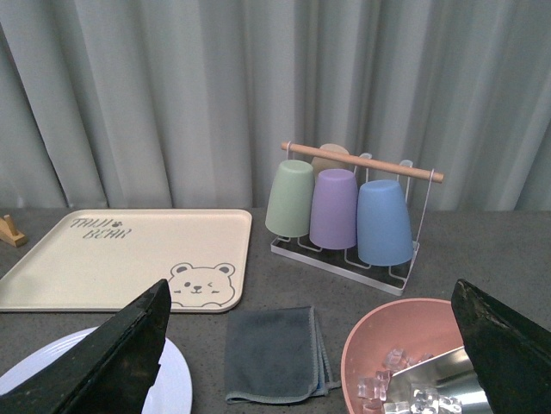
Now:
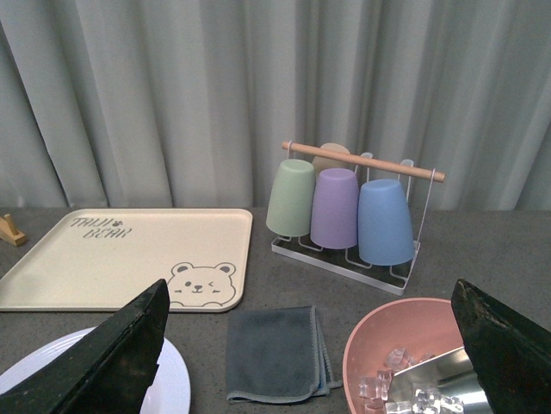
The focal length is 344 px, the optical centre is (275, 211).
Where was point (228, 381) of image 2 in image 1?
[227, 382]
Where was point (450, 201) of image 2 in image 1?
[450, 201]
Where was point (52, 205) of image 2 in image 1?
[51, 206]
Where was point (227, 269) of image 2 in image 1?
[226, 270]
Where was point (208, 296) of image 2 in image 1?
[207, 296]
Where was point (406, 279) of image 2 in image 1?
[405, 279]
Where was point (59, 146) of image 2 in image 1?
[59, 146]
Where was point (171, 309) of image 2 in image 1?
[172, 309]
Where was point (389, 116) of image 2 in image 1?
[388, 117]
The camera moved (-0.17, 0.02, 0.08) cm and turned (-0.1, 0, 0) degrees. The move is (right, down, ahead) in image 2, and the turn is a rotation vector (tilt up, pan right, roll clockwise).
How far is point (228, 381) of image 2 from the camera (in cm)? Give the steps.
Same point in image 1: (227, 382)
Lens distortion: small
With the camera's turn undone = (227, 382) rotated by (0.1, 0, 0) degrees = (227, 381)
Disparity in x = 227 - 228 = -1 px, too small to triangulate
Depth ≈ 39.2 cm
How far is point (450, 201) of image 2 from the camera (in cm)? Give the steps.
Same point in image 1: (450, 201)
Lens distortion: small
With the camera's turn undone = (450, 201) rotated by (0.1, 0, 0) degrees = (450, 200)
Disparity in y = 200 - 201 = -1 px, too small to triangulate
Depth ≈ 73.9 cm
